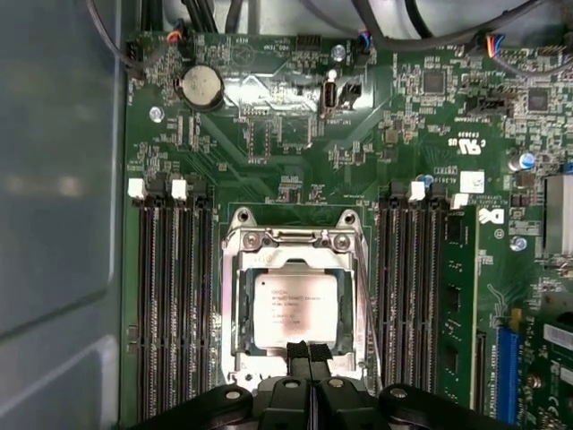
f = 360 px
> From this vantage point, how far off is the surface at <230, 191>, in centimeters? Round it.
18 cm
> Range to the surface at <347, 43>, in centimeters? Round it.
19 cm
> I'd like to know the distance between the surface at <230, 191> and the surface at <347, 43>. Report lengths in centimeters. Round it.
10 cm
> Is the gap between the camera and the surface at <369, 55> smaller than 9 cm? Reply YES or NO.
NO
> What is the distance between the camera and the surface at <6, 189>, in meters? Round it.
0.11 m
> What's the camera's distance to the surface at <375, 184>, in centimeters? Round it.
19 cm
